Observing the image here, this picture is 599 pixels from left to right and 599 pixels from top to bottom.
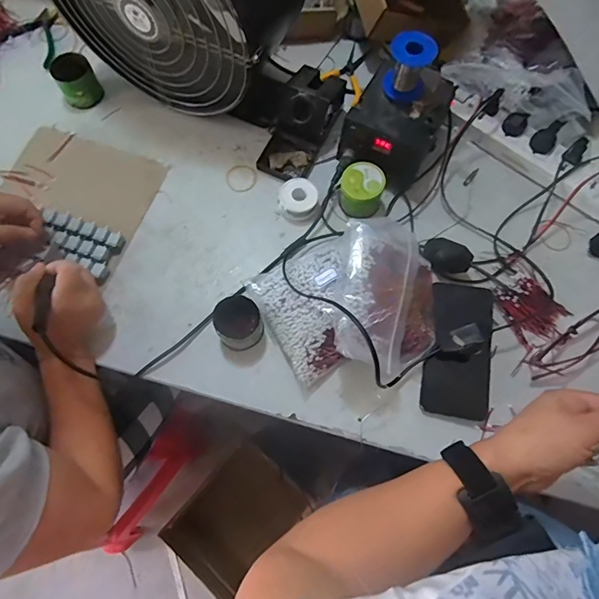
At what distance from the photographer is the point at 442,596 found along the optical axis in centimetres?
15.6

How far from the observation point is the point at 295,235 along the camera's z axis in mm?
589

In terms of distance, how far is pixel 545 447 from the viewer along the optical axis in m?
0.317

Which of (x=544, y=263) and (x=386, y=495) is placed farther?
(x=544, y=263)

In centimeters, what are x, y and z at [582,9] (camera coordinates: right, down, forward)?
(44.7, -45.8, 67.2)

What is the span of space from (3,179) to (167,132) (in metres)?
0.240

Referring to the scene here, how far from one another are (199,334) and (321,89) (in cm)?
36.5

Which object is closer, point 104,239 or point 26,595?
point 104,239

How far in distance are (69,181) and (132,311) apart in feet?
0.730

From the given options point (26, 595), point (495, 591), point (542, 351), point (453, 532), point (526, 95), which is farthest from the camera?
point (26, 595)

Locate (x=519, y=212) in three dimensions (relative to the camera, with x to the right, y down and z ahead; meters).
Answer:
(0.312, -0.123, 0.604)

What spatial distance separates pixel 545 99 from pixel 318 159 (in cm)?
32.4

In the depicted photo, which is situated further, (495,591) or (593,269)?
(593,269)

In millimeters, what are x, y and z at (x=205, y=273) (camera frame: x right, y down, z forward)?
(-126, -35, 571)

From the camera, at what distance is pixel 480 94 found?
63.2 cm

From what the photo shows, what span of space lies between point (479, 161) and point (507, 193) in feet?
0.207

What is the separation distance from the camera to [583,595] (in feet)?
0.557

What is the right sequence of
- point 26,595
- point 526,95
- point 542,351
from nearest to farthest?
point 542,351
point 526,95
point 26,595

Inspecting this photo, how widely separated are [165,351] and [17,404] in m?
0.161

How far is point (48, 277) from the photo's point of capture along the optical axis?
1.529 feet

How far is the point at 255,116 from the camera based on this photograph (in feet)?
2.123

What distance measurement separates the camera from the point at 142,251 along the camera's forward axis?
0.576 meters

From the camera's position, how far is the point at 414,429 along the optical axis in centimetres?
50.7
